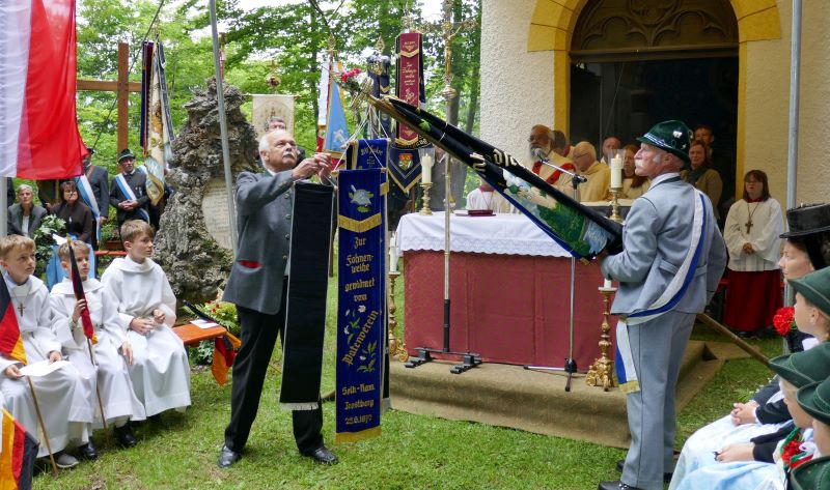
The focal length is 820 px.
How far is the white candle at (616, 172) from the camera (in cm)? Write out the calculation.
Edges: (616, 155), (616, 189)
Actual size ≈ 22.6 cm
Size in pixels = 189 - 155 = 34 px
Distance from the camera = focal length * actual size / size in pixels = 820 * 22.6 / 34 = 545.1 cm
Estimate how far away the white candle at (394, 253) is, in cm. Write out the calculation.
Edges: (393, 234), (393, 272)
Actual size ≈ 31.9 cm
Size in pixels = 272 - 234 = 38 px
Distance from the camera = focal length * actual size / size in pixels = 820 * 31.9 / 38 = 688.4 cm
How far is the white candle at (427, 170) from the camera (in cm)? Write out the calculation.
Edges: (427, 153), (427, 183)
Actual size ≈ 23.9 cm
Size in pixels = 183 - 153 = 30 px
Distance from the camera = focal length * actual size / size in pixels = 820 * 23.9 / 30 = 653.3 cm
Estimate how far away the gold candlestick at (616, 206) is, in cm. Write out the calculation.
Edges: (616, 187), (615, 221)
Actual size ≈ 23.5 cm
Size in pixels = sqrt((616 - 615)^2 + (221 - 187)^2) = 34 px
Distance from the camera = focal length * actual size / size in pixels = 820 * 23.5 / 34 = 566.8 cm
